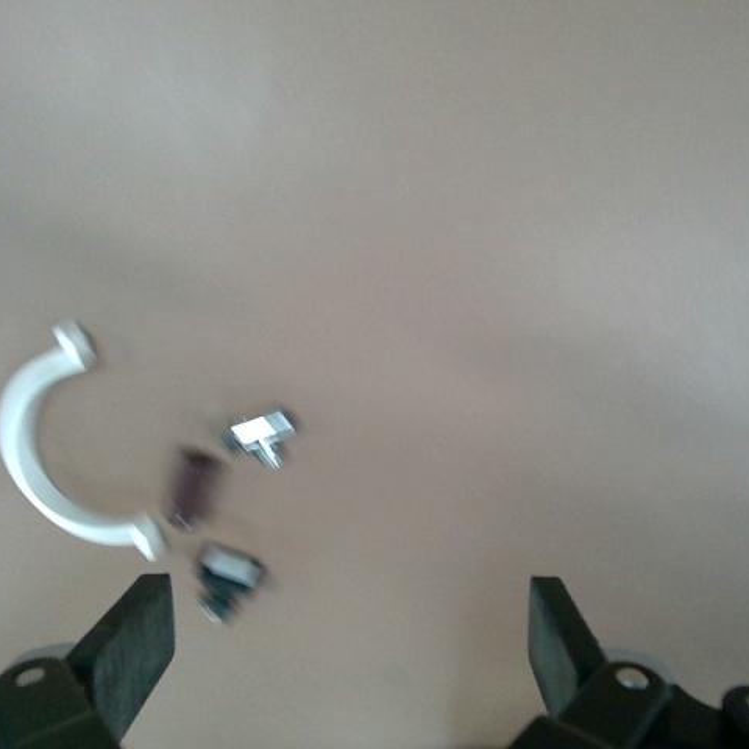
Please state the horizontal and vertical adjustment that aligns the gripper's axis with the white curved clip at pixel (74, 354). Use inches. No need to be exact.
The gripper should go 9 in left and 2 in up.

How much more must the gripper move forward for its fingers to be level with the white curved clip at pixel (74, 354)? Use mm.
316 mm or so.

